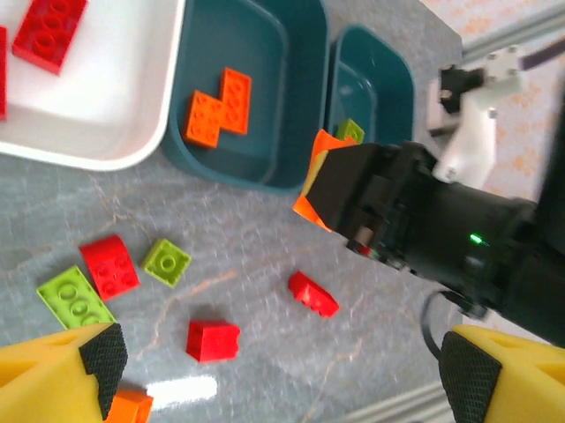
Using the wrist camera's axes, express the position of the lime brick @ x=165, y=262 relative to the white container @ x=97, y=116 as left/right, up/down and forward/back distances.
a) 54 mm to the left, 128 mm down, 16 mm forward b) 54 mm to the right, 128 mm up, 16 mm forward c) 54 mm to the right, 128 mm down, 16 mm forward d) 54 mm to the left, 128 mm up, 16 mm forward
c
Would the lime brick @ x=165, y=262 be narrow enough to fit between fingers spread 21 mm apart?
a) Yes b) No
b
